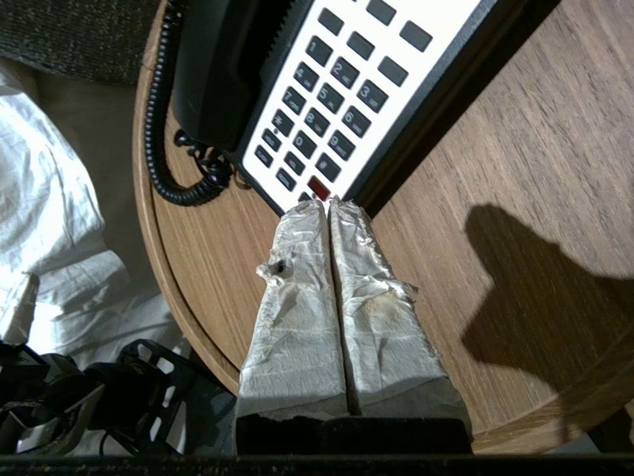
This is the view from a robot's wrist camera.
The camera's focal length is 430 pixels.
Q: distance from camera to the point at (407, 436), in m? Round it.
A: Around 0.07 m.
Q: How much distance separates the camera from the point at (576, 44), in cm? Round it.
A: 19 cm.
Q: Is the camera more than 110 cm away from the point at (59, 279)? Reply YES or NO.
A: NO
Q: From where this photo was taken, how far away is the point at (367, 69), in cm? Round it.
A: Somewhere near 21 cm.
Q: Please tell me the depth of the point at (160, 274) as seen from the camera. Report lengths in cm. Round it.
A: Close to 39 cm.
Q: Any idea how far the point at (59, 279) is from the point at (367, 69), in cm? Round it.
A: It comes to 52 cm.
